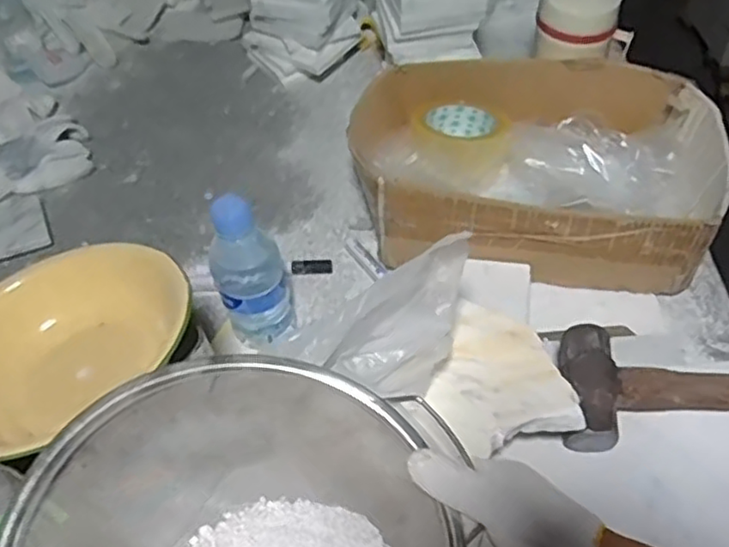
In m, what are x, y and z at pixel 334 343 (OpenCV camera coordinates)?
(-0.019, 0.050, 0.466)

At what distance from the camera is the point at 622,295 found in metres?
0.670

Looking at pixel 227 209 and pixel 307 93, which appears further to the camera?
pixel 307 93

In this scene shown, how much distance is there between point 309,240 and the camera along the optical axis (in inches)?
30.18

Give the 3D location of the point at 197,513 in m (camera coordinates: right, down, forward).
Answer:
(-0.108, 0.158, 0.432)

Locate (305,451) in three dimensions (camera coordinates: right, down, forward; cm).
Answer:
(-3.9, 12.1, 44.6)

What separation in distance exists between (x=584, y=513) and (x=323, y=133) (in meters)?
0.612

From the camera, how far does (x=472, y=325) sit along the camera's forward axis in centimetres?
55.5

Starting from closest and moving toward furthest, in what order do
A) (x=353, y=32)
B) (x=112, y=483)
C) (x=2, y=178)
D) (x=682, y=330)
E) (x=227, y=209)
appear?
(x=112, y=483) → (x=227, y=209) → (x=682, y=330) → (x=2, y=178) → (x=353, y=32)

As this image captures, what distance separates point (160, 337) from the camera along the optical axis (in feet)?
1.711

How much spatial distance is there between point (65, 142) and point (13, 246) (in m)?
0.156

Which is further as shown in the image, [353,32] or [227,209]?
[353,32]

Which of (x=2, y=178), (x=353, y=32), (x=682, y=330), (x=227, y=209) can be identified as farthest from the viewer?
(x=353, y=32)

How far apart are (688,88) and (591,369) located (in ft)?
1.209

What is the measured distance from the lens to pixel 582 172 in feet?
2.427

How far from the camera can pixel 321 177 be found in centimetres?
83.1

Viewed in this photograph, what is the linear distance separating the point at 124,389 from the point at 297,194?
45.6cm

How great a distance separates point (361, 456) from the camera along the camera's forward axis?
44.1 cm

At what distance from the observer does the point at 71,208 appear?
81.8 cm

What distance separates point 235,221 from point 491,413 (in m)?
0.268

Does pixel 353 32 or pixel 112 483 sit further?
pixel 353 32

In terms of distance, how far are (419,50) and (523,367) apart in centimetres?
43.4

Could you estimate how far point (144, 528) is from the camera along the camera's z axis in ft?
1.338
